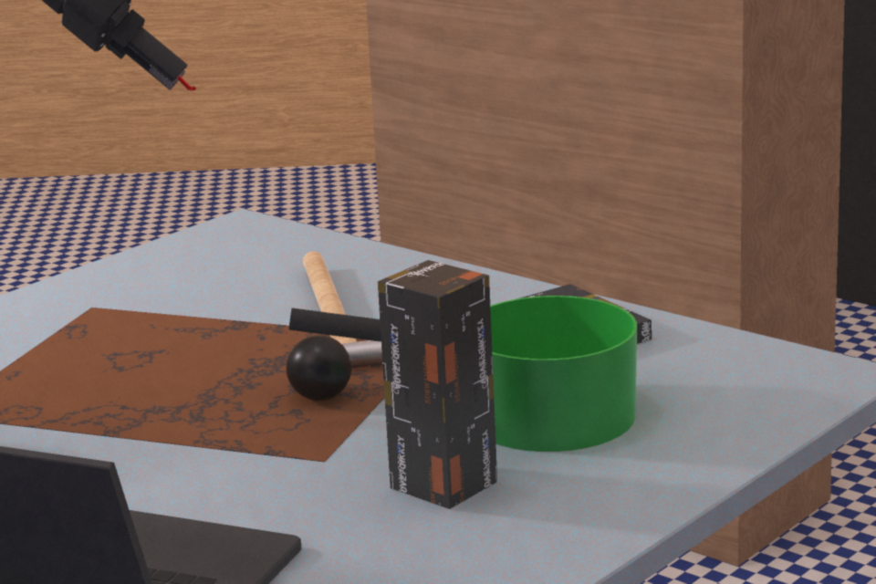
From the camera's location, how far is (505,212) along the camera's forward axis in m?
3.277

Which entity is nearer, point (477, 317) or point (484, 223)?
point (477, 317)

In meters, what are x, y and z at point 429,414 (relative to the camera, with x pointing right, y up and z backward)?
(-0.008, -0.108, -1.680)

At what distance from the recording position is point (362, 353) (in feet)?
6.572

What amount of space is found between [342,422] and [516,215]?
1.420m

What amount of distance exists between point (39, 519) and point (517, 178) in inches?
75.89

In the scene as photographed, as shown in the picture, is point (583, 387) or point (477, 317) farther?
point (583, 387)

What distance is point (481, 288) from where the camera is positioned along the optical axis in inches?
65.76

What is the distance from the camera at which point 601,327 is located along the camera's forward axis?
190.9cm

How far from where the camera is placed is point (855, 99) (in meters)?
4.128

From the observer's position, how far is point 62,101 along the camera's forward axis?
544.8 centimetres

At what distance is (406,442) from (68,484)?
1.396 ft

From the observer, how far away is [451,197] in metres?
3.353

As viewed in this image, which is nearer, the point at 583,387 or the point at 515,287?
the point at 583,387

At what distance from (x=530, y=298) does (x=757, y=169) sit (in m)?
1.135

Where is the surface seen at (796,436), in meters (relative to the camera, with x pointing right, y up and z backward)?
(0.340, -0.137, -1.808)

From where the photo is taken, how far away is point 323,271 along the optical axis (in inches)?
87.86

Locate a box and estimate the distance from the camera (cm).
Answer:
[438,382], 166.0 cm
